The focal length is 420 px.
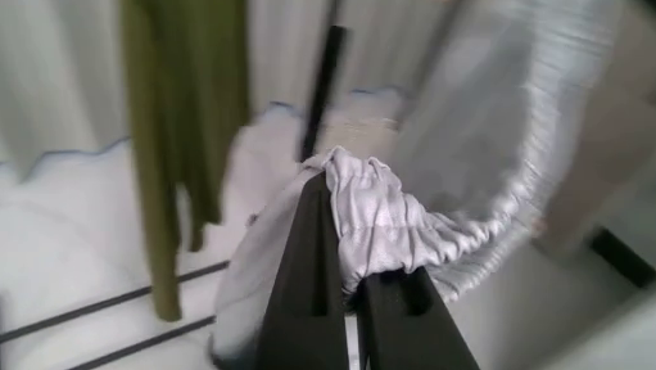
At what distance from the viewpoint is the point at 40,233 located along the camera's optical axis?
3.582 feet

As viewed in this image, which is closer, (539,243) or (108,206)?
(108,206)

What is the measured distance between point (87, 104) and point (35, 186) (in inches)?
11.74

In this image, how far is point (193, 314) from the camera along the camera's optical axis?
1.039 m

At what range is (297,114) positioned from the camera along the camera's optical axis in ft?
5.446

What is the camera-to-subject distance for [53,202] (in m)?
1.165

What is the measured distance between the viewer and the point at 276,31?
4.495ft

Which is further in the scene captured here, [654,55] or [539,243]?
[539,243]

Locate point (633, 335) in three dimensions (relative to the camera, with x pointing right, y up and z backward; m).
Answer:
(0.543, -0.270, -0.760)

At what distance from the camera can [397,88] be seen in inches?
76.41

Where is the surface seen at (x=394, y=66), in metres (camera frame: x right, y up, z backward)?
(0.288, 0.517, -1.850)

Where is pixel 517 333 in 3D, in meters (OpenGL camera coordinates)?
(0.547, -0.430, -1.217)

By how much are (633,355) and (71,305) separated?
1.211m

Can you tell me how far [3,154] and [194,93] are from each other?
902 millimetres

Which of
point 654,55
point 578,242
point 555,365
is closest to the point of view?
point 555,365

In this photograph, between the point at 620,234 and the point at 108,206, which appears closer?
the point at 108,206

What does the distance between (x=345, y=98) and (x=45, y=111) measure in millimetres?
1087

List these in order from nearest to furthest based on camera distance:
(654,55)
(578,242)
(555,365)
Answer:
(555,365)
(654,55)
(578,242)

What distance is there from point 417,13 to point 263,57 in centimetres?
66.0

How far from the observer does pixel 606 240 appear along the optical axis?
1487 millimetres

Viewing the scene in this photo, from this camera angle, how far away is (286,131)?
5.165 feet

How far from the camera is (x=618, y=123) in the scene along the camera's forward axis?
1214mm

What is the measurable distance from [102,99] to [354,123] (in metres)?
0.764
